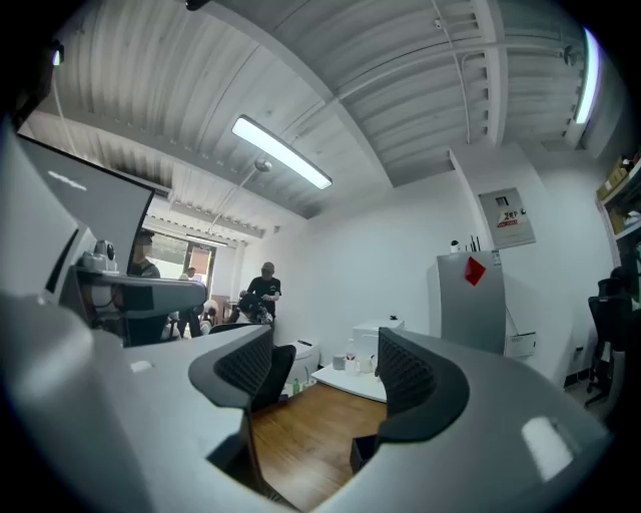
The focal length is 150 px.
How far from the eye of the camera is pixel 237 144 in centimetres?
141.7

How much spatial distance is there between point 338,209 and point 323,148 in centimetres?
103.2

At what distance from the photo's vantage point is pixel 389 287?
164.7cm

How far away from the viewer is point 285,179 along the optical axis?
2085mm

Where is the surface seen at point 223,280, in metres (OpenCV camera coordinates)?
(-3.140, 0.791, 4.270)

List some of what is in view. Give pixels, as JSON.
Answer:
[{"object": "pen holder", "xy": [361, 452]}]

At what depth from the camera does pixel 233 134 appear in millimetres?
1279

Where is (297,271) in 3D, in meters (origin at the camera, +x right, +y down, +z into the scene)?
(-0.453, 0.290, 2.723)

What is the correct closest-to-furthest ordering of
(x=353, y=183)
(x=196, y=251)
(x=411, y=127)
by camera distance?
(x=411, y=127) < (x=353, y=183) < (x=196, y=251)

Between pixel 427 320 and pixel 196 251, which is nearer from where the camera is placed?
pixel 427 320

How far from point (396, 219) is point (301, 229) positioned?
1756mm

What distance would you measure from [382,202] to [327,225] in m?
0.96

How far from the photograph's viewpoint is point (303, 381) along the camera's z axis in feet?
5.47

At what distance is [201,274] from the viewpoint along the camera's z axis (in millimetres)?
3987

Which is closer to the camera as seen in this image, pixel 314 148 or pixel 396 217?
pixel 314 148

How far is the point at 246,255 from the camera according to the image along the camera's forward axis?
4428 mm

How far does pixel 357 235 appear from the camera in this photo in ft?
6.81

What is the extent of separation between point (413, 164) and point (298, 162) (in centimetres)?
146.7
